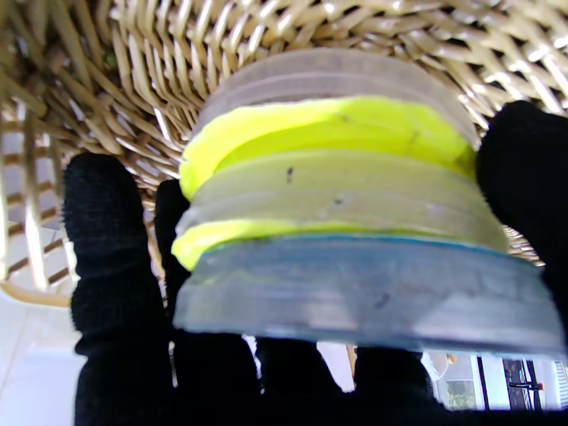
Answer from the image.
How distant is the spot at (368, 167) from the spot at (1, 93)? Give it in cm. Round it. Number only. 8
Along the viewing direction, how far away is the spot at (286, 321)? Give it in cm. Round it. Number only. 6
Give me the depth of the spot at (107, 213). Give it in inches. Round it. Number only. 3
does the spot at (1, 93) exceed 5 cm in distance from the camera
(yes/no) Yes
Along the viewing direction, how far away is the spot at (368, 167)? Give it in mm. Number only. 65
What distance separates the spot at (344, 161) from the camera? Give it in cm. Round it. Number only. 6
